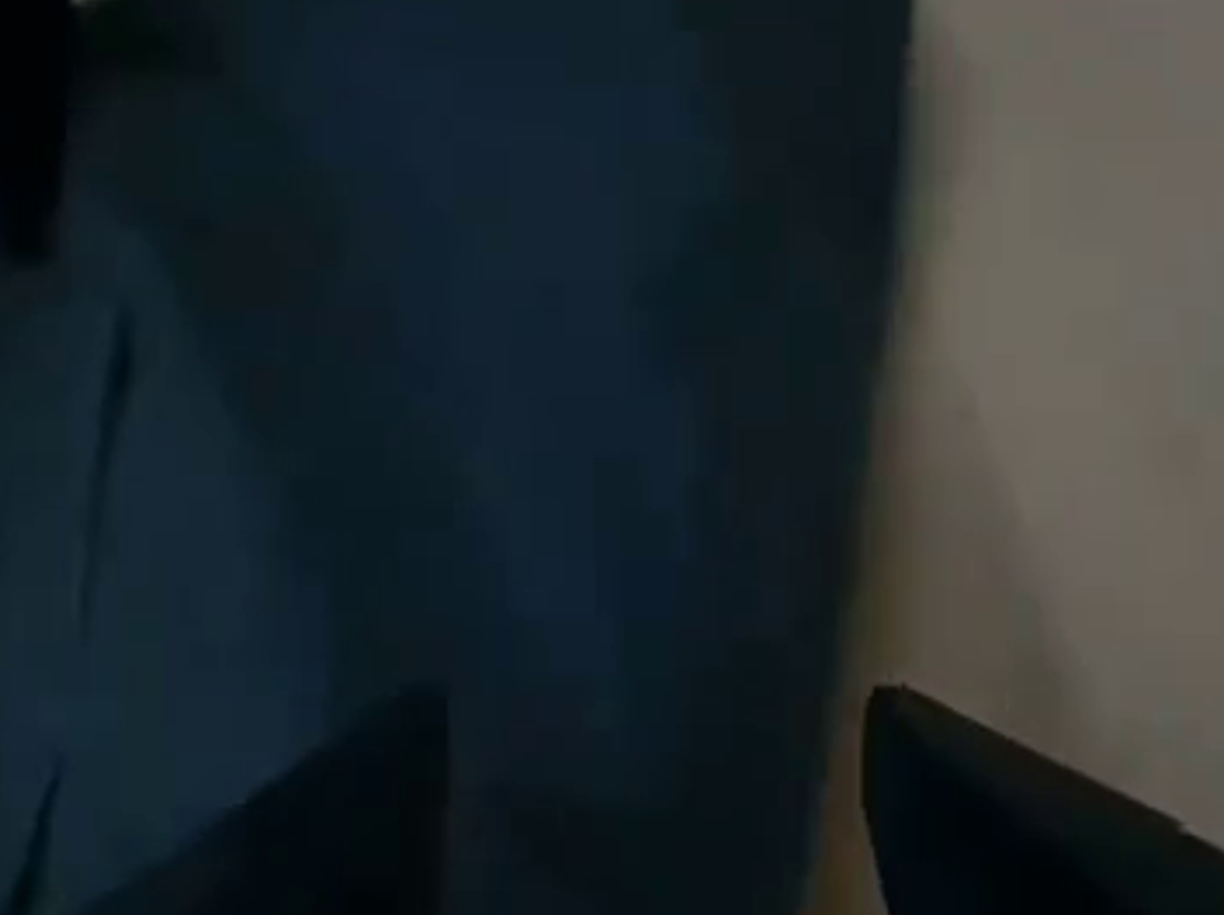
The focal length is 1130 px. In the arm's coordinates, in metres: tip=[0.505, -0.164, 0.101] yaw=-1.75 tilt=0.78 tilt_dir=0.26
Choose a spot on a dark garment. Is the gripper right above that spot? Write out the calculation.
Dark garment: at (393, 421)
Going straight down, the gripper lands at: (822, 822)
Gap right in the image: about -0.066 m
Gap up in the image: about 0.070 m
Image right, in the arm's axes = (cos(yaw), sin(yaw)) = (cos(-1.75), sin(-1.75)) = (-0.178, -0.984)
Image up, in the arm's axes = (-sin(yaw), cos(yaw)) = (0.984, -0.178)
Move = gap right * image right + gap up * image up = -0.066 * (-0.178, -0.984) + 0.070 * (0.984, -0.178) = (0.081, 0.052) m
Goal = tip + move = (0.505, -0.164) + (0.081, 0.052) = (0.586, -0.112) m
Distance to move = sqrt(0.081^2 + 0.052^2) = 0.096 m
Lined up (within 0.02 m)? 0.096 >= 0.02, so no
